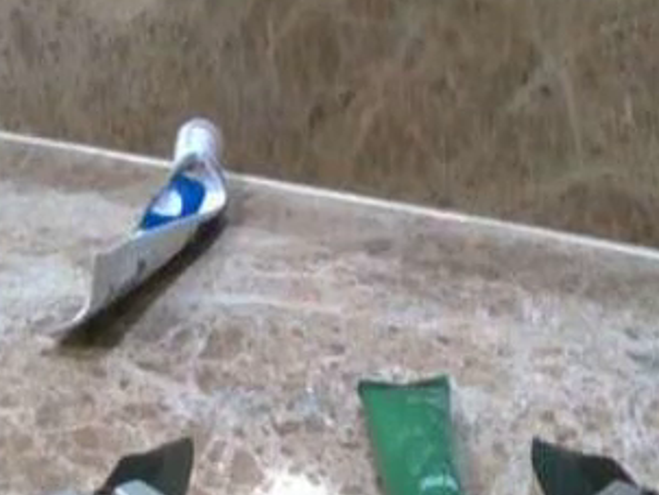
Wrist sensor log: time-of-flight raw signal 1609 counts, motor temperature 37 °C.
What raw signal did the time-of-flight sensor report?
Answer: 1609 counts
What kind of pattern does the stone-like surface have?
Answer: Mottled, marble-like veining
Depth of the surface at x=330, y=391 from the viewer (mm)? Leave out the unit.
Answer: 299
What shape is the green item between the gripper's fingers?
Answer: Roughly rectangular and flat
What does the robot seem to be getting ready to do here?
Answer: Pick up an item from the counter
